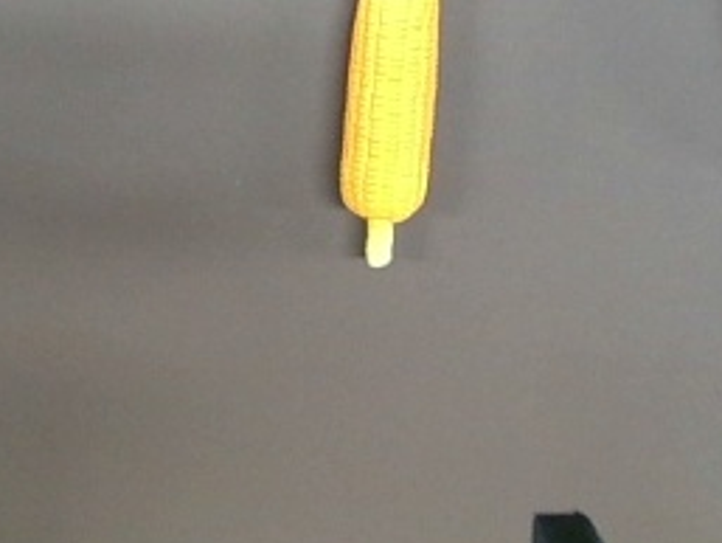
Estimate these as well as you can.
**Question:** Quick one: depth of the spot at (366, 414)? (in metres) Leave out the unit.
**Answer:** 0.685

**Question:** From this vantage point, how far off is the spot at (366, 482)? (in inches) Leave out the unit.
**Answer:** 27.6

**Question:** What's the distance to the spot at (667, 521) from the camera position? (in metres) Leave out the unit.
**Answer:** 0.710

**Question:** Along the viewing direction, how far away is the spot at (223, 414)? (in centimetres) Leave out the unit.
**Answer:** 68.6

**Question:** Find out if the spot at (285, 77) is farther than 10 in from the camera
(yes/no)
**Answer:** yes

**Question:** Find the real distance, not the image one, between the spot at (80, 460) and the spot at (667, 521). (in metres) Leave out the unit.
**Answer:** 0.369

